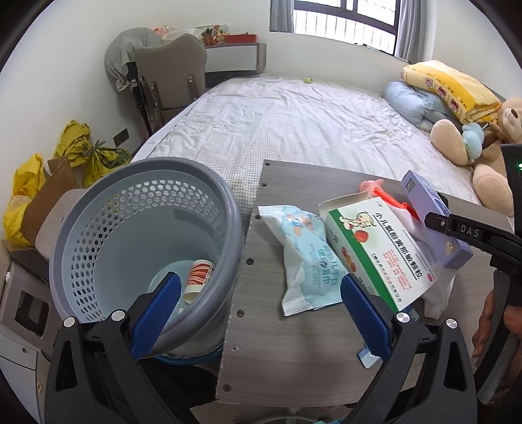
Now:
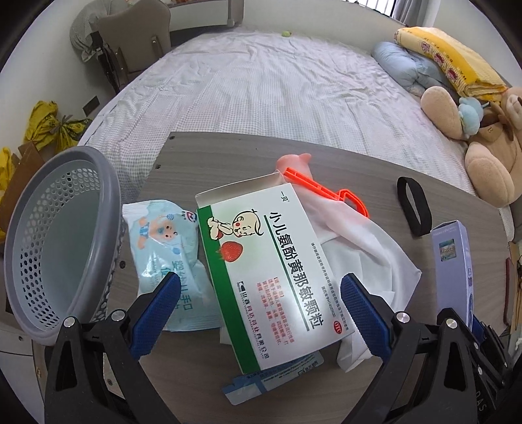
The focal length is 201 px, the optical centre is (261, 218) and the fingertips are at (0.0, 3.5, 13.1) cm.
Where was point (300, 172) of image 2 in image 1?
[382, 191]
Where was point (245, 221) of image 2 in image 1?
[363, 218]
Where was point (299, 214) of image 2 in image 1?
[391, 214]
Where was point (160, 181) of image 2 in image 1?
[270, 195]
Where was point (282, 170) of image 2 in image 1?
[370, 189]
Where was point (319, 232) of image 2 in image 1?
[402, 225]
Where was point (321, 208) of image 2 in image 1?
[396, 213]
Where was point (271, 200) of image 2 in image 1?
[373, 206]
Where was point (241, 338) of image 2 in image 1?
[383, 289]
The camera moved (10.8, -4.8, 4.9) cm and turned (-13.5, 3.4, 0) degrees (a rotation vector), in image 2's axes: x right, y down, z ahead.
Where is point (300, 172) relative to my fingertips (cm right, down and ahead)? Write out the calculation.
In image 1: (382, 191)
Lens distortion: too large to triangulate
Depth ≈ 17.3 cm
Right of the camera ≈ 3.5 cm
Down from the camera ≈ -4.1 cm
From the fingertips = (right, down, depth) - fingertips = (3.5, -4.1, 17.3) - (0.0, 3.5, 13.1) = (3.5, -7.6, 4.2) cm
Between the fingers? no
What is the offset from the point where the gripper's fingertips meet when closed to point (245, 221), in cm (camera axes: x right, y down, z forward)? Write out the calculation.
In image 1: (363, 218)
Lens distortion: too large to triangulate
Depth ≈ 14.4 cm
Right of the camera = (x - centre x) · depth / focal length = (245 - 261) · 14.4 / 201 = -1.1 cm
Down from the camera = (y - centre y) · depth / focal length = (221 - 218) · 14.4 / 201 = 0.2 cm
From the fingertips = (right, down, depth) - fingertips = (-1.1, 0.2, 14.4) - (0.0, 3.5, 13.1) = (-1.1, -3.3, 1.3) cm
Between the fingers? no
